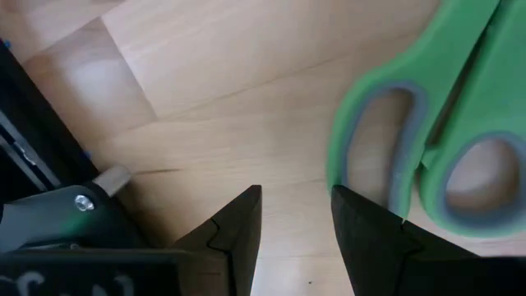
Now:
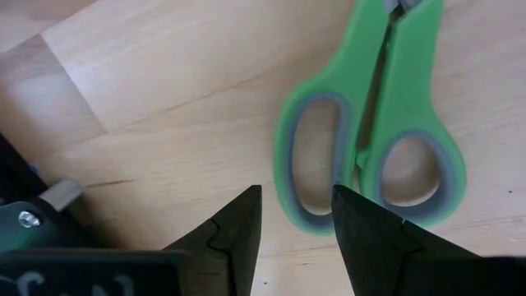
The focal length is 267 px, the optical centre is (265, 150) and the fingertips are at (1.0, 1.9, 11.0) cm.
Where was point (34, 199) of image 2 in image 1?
[89, 183]
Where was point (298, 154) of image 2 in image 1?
[360, 150]
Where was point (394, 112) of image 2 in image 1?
[481, 106]
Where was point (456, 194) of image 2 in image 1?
out of view
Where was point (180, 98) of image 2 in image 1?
[236, 84]
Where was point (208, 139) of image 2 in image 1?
[262, 129]
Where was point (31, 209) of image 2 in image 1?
[86, 193]
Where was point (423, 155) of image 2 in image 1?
[507, 160]
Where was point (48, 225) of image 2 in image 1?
[101, 210]
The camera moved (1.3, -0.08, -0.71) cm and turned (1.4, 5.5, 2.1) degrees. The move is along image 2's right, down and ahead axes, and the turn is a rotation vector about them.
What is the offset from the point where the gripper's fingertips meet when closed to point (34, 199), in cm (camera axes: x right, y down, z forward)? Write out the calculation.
Same point in image 1: (89, 183)
Lens distortion: small
Without the rotation = (89, 183) rotated by (-1.4, -5.5, -2.1) degrees = (50, 200)
Parallax in x = 50 − 34 = 16 px
Pixels from centre = 50 − 265 = -215 px
Depth = (focal length × move right − pixels from centre × move ahead) ÷ parallax = (267 × 1.3 − (-215) × (-0.71)) ÷ 16 = (347.1 − 152.65) ÷ 16 = 194.45 ÷ 16 = 12.2 cm
Right of the camera = (x − centre x) × depth ÷ focal length = (34 − 265) × 12.2 ÷ 267 = -10.6 cm
Down from the camera = (y − centre y) × depth ÷ focal length = (199 − 150) × 12.2 ÷ 267 = 2.2 cm
Offset = (right, down, depth) − fingertips = (-10.6, 2.2, 12.2) − (1.0, 1.9, 11.0) = (-11.6, 0.3, 1.2) cm
Between the fingers? no
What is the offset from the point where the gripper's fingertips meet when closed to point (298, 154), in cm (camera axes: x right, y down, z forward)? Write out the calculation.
Same point in image 1: (360, 150)
Lens distortion: small
Without the rotation = (360, 150) rotated by (-1.4, -5.5, -2.1) degrees = (332, 154)
Parallax in x = 332 − 298 = 34 px
Pixels from centre = 332 − 265 = 67 px
Depth = (focal length × move right − pixels from centre × move ahead) ÷ parallax = (267 × 1.3 − 67 × (-0.71)) ÷ 34 = (347.1 − (-47.57)) ÷ 34 = 394.67 ÷ 34 = 11.6 cm
Right of the camera = (x − centre x) × depth ÷ focal length = (298 − 265) × 11.6 ÷ 267 = 1.4 cm
Down from the camera = (y − centre y) × depth ÷ focal length = (154 − 150) × 11.6 ÷ 267 = 0.2 cm
Offset = (right, down, depth) − fingertips = (1.4, 0.2, 11.6) − (1.0, 1.9, 11.0) = (0.4, -1.7, 0.6) cm
Between the fingers? maybe
